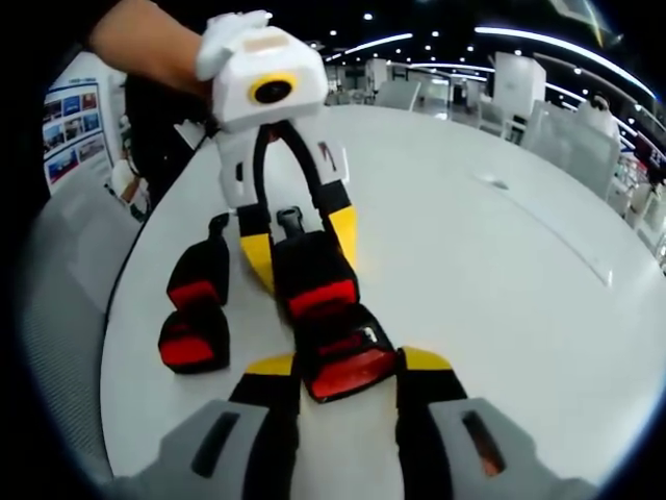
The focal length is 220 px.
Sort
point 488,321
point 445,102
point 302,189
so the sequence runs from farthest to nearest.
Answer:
1. point 445,102
2. point 302,189
3. point 488,321

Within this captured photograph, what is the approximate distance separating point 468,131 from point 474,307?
31.02 inches

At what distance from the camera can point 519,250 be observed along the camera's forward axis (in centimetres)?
18.2

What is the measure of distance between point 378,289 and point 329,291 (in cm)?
5.0

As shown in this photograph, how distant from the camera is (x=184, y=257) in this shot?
6.44 inches

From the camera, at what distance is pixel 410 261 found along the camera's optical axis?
0.606ft

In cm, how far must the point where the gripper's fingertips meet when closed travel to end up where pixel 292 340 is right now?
3.8

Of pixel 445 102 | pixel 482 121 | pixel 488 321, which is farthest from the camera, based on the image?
pixel 445 102

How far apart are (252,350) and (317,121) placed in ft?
0.55

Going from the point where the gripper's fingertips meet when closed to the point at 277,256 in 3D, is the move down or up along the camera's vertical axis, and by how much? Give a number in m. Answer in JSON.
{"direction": "up", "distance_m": 0.061}

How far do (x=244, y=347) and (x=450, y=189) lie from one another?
1.025 feet

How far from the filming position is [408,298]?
159 millimetres

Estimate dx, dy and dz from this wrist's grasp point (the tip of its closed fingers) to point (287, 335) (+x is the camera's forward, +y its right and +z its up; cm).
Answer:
(1.6, -3.9, 0.6)

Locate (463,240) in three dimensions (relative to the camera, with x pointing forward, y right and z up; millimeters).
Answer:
(200, 128, 16)

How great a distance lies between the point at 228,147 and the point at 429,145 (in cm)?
47.1

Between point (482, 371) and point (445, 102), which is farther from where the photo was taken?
point (445, 102)

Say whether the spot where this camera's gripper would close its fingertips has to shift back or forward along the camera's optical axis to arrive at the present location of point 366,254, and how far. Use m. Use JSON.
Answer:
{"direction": "forward", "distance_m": 0.069}

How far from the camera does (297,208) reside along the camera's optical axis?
0.25m

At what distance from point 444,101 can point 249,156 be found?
20.595 feet

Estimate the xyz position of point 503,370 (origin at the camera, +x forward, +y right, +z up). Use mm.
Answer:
(105, 113, -79)

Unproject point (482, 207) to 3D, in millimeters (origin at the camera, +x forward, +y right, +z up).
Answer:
(241, 188, 63)

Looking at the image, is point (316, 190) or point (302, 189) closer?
point (316, 190)

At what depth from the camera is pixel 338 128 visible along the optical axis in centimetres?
62.3

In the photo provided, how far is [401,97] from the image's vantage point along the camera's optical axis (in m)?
1.14

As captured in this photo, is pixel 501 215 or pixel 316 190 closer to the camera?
pixel 316 190

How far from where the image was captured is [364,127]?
60.9cm

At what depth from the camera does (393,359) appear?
0.10m
